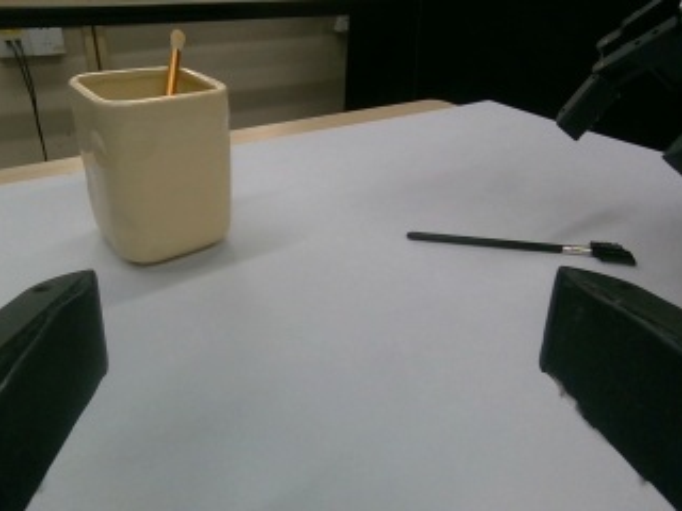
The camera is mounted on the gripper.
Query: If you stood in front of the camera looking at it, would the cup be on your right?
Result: Yes.
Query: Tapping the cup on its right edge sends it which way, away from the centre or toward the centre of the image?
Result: Away from the centre.
